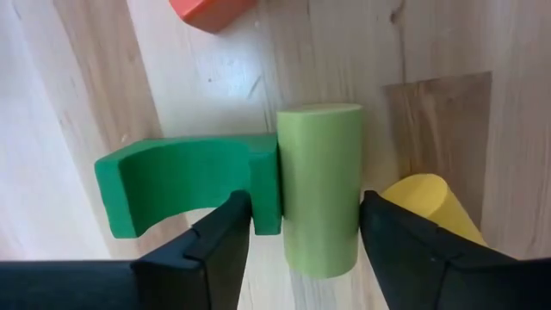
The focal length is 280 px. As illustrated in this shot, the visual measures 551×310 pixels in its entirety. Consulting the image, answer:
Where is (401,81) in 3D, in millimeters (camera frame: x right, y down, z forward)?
(45, -28, 102)

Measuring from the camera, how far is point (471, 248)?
0.063 metres

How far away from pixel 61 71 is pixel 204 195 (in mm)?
72

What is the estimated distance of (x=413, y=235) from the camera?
70 mm

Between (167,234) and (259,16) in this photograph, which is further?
(167,234)

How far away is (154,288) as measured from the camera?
0.039 meters

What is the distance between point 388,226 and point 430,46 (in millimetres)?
66

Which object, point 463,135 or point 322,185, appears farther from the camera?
point 463,135

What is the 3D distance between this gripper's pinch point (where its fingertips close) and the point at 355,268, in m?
0.046

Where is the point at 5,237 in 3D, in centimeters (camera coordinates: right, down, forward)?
(-12.9, 3.8, 13.1)

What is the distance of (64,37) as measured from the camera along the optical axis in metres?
0.101

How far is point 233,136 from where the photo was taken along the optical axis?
10.8 cm

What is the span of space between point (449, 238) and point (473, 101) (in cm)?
6.3

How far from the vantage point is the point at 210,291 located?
0.061 m

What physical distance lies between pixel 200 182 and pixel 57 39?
0.074m

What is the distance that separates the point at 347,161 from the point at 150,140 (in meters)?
0.075

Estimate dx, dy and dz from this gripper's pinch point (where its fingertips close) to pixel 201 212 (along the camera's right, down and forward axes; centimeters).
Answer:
(-4.4, 0.5, 1.3)

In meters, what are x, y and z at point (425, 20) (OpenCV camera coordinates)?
(0.051, -0.047, 0.095)

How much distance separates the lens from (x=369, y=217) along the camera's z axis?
3.68 inches

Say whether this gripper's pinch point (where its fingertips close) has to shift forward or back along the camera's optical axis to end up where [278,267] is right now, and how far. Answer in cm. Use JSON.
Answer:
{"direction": "forward", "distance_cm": 2.1}

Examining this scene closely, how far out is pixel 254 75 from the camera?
0.338 ft

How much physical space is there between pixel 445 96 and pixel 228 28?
0.083 meters

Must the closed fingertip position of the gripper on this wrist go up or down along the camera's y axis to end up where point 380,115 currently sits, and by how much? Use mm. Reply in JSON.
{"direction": "up", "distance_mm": 35}

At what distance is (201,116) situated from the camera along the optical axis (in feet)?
0.357
